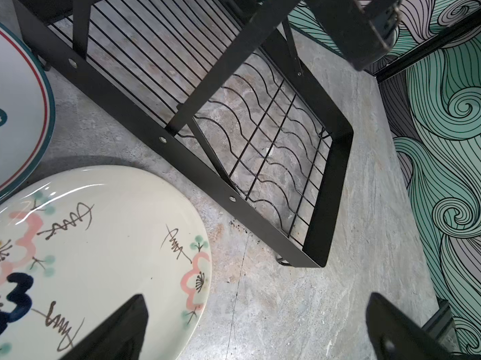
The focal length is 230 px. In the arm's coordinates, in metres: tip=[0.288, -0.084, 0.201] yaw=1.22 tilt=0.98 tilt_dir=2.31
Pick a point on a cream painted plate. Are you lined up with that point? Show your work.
Cream painted plate: at (97, 236)
Spot straight below the gripper: (153, 280)
Gap right in the image ≈ -0.057 m
Gap up in the image ≈ 0.039 m
Image right, in the arm's axes = (cos(yaw), sin(yaw)) = (cos(1.22), sin(1.22)) = (0.344, 0.939)
Image up, in the arm's axes = (-sin(yaw), cos(yaw)) = (-0.939, 0.344)
Move = gap right × image right + gap up × image up = -0.057 × (0.344, 0.939) + 0.039 × (-0.939, 0.344) = (-0.056, -0.040) m
New position = tip + move = (0.288, -0.084) + (-0.056, -0.040) = (0.232, -0.124) m
Distance to move = √((-0.056)² + (-0.040)²) = 0.069 m
Lined up (within 0.02 m)? 0.069 ≥ 0.02, so no
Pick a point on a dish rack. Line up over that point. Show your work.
Dish rack: at (165, 39)
Spot straight below the gripper: (153, 280)
Gap right in the image ≈ -0.028 m, ignoring height (the point only appears right of the landing spot because of the viewpoint)
Gap up in the image ≈ 0.292 m
Image right, in the arm's axes = (cos(yaw), sin(yaw)) = (cos(1.22), sin(1.22)) = (0.344, 0.939)
Image up, in the arm's axes = (-sin(yaw), cos(yaw)) = (-0.939, 0.344)
Move = gap right × image right + gap up × image up = -0.028 × (0.344, 0.939) + 0.292 × (-0.939, 0.344) = (-0.284, 0.074) m
New position = tip + move = (0.288, -0.084) + (-0.284, 0.074) = (0.004, -0.010) m
Distance to move = √((-0.284)² + 0.074²) = 0.293 m
Lined up to begin with (within 0.02 m)? 0.293 ≥ 0.02, so no
